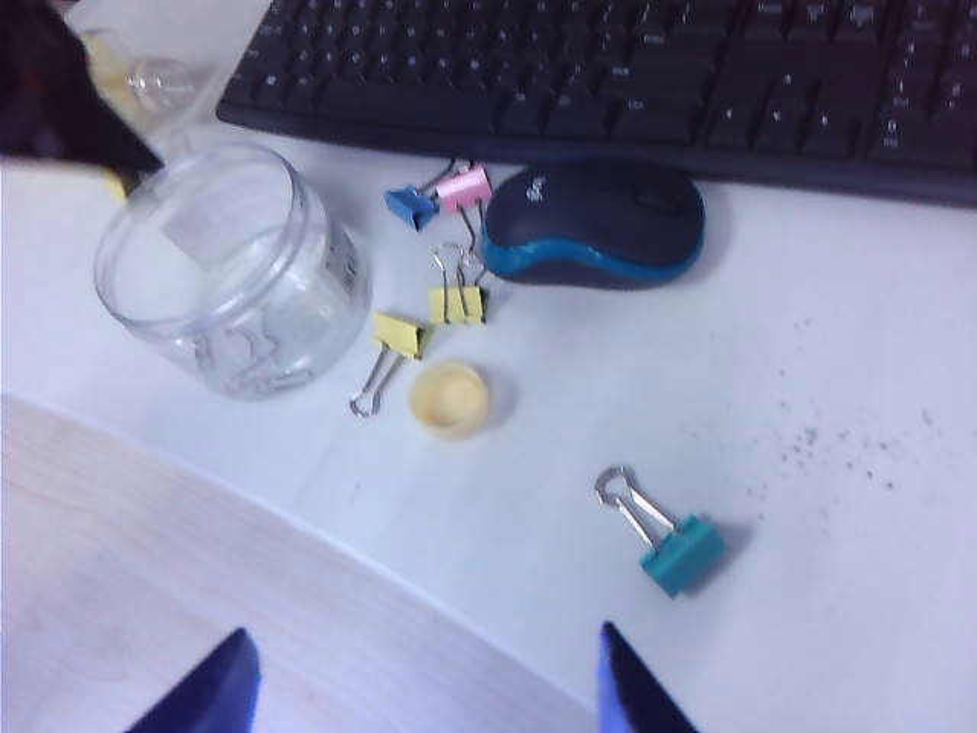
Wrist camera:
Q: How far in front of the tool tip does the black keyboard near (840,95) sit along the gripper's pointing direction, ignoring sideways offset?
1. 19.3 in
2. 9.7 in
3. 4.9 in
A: 2.
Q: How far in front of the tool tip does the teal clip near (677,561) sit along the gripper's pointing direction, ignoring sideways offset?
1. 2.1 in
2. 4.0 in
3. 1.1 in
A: 2.
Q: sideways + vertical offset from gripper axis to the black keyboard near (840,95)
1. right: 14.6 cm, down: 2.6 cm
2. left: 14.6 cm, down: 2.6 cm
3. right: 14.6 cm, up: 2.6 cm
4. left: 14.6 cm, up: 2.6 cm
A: 3.
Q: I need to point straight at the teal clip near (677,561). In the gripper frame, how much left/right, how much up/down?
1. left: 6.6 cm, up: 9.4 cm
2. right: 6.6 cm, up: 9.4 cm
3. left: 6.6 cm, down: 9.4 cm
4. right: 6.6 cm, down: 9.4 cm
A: 4.
